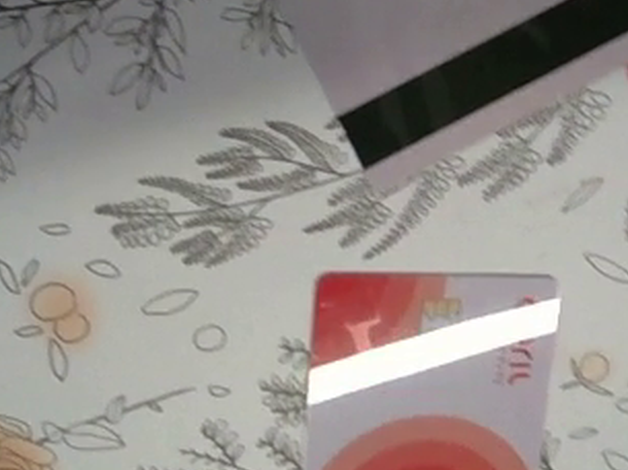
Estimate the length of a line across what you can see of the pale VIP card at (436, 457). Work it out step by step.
Actual size ~ 5.3 cm
Edge pixels: (307, 448), (537, 464)
Size in the image = sqrt((537 - 307)**2 + (464 - 448)**2) = 231 px
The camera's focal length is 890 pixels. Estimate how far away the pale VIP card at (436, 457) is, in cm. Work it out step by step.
Distance = focal length * actual size / size in the image = 890 * 5.3 / 231 = 20.4 cm
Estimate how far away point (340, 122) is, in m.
0.181
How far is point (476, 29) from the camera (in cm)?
18.2
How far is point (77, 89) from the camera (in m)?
0.172
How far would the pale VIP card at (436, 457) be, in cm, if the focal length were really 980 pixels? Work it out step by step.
Distance = focal length * actual size / size in the image = 980 * 5.3 / 231 = 22.5 cm
